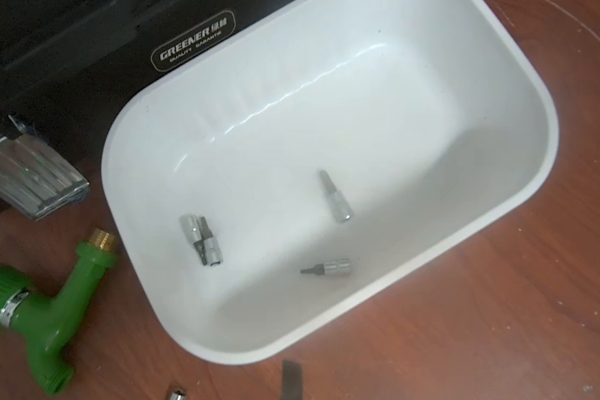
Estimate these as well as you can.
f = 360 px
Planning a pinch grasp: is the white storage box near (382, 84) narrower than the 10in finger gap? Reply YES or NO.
YES
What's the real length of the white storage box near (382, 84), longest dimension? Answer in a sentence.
The physical length of the white storage box near (382, 84) comes to roughly 9.9in.
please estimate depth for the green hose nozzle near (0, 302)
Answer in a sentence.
The z-distance from the camera to the green hose nozzle near (0, 302) is 9.6in.
